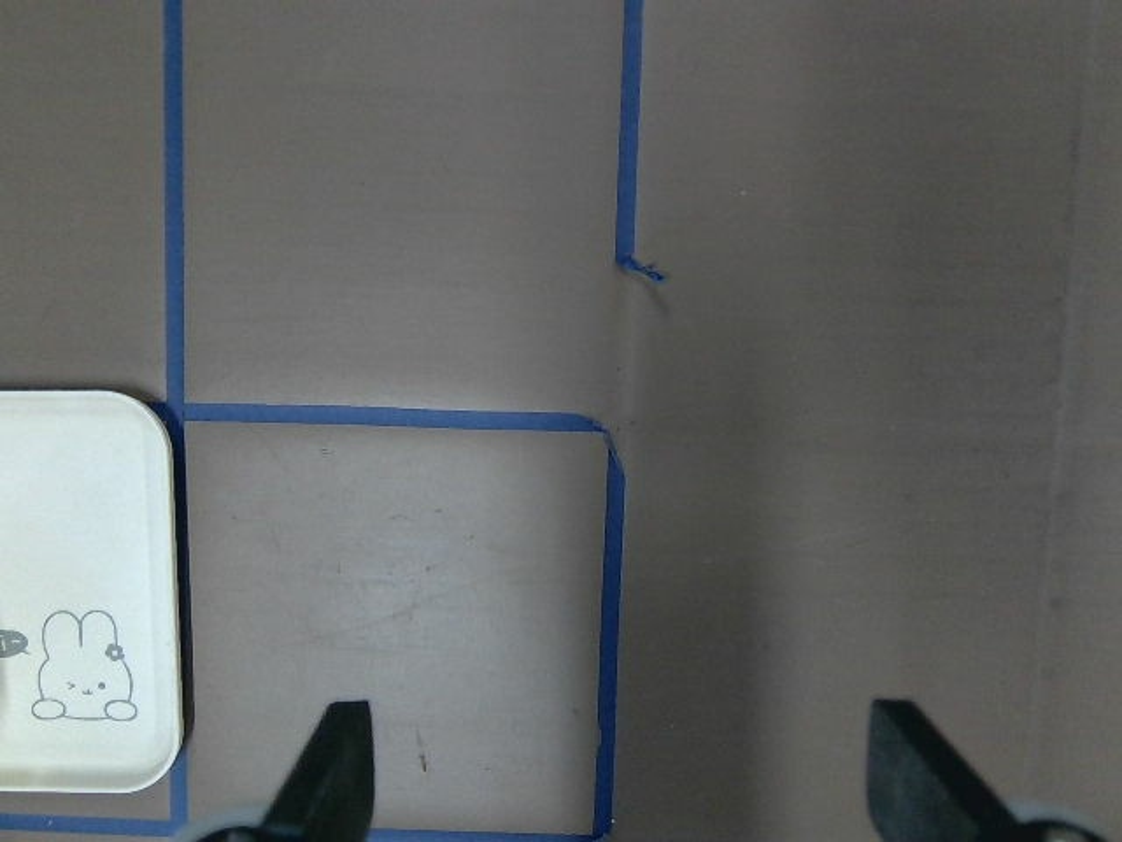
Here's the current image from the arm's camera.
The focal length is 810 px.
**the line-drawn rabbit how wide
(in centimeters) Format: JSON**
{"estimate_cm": 4.8}

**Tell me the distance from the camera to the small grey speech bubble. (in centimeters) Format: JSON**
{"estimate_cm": 45.0}

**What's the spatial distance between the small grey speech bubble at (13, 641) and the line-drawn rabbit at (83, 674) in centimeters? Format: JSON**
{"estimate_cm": 4.3}

